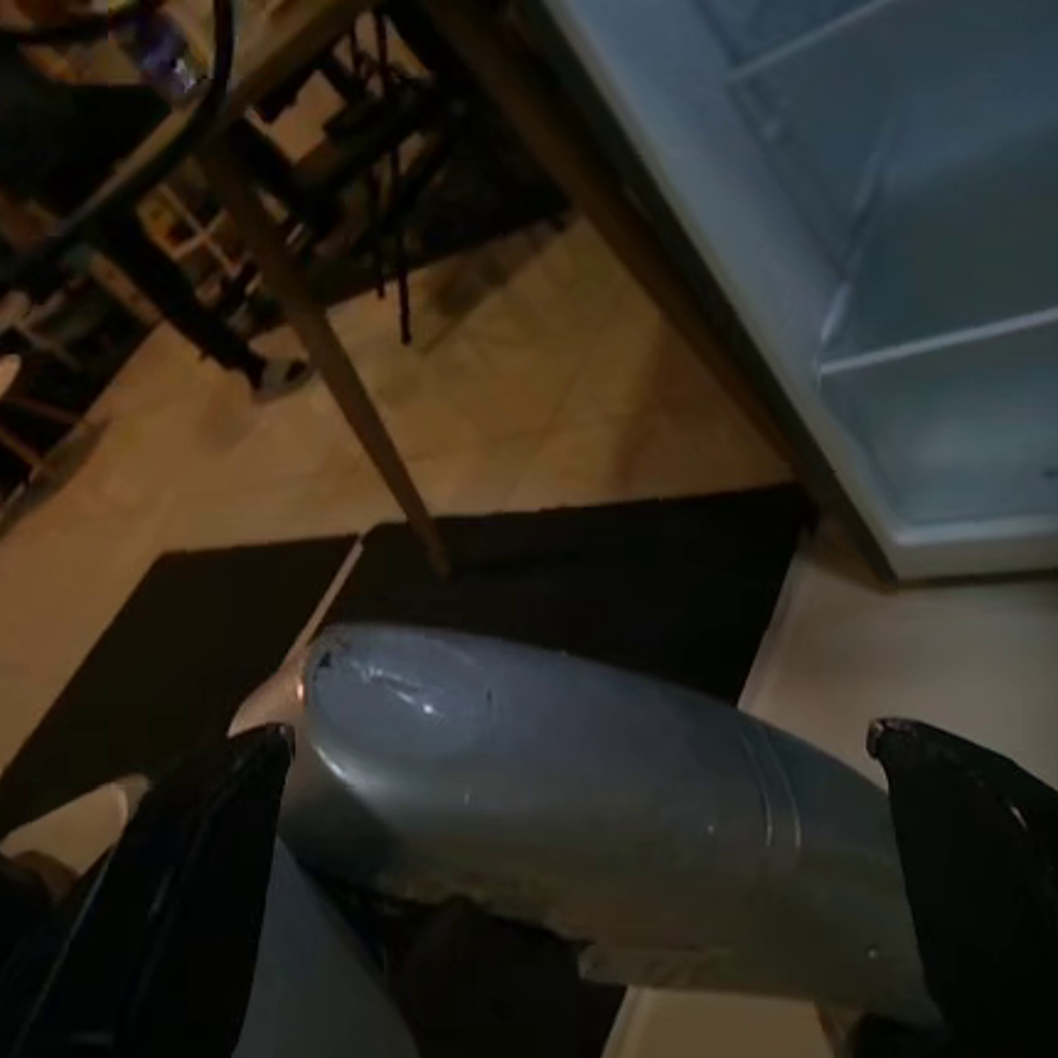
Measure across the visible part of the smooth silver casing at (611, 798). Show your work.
Actual size ≈ 8.7 cm
Edge pixels: (566, 937), (651, 680)
Size in pixels = √((651 − 566)² + (937 − 680)²) = 271 px
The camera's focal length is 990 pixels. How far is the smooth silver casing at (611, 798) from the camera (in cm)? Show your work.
Depth = focal length × actual size ÷ size in pixels = 990 × 8.7 ÷ 271 = 31.8 cm
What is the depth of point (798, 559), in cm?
106.9
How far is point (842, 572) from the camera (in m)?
1.019
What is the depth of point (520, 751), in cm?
29.1
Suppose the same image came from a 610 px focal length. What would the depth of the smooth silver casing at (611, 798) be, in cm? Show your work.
Depth = focal length × actual size ÷ size in pixels = 610 × 8.7 ÷ 271 = 19.6 cm
